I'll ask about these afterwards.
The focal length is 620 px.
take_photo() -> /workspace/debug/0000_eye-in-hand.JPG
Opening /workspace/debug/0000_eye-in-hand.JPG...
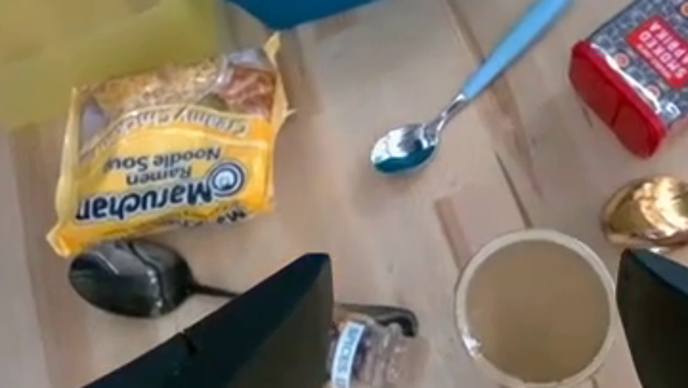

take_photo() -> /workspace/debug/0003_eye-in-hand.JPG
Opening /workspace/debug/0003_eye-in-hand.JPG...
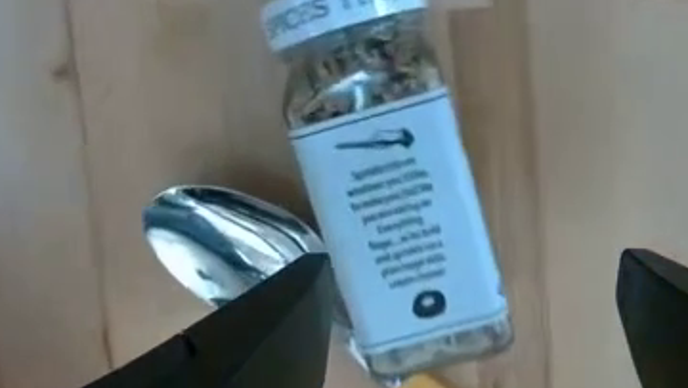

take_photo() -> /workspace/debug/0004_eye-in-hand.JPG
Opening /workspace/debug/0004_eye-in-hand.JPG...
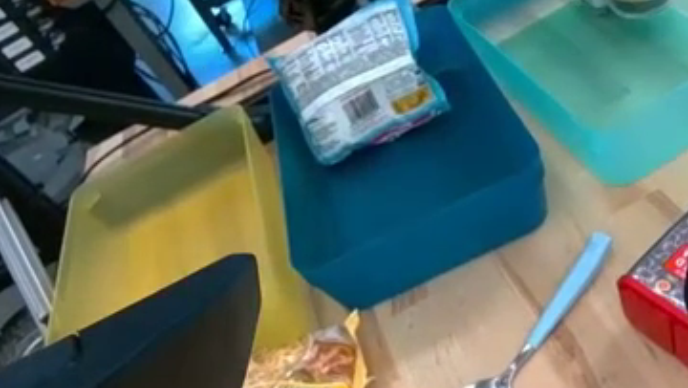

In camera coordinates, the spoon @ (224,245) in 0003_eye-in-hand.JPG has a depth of 19.4 centimetres.
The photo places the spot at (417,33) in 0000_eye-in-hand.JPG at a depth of 38.3 centimetres.
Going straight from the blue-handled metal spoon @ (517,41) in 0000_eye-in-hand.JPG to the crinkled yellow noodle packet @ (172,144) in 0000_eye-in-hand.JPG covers 20.4 centimetres.
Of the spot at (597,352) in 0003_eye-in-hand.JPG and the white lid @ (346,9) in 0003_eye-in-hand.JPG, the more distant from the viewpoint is the spot at (597,352) in 0003_eye-in-hand.JPG.
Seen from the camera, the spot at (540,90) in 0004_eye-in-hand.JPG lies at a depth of 46.7 centimetres.
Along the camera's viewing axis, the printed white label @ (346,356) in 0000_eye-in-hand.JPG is 30.6 centimetres out.
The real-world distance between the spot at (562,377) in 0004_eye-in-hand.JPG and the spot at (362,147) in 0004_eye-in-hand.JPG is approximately 28.2 centimetres.
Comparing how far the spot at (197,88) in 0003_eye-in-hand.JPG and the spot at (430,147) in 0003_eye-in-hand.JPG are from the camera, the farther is the spot at (197,88) in 0003_eye-in-hand.JPG.
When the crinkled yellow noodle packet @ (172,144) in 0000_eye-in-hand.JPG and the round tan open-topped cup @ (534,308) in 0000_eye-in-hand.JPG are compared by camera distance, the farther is the crinkled yellow noodle packet.
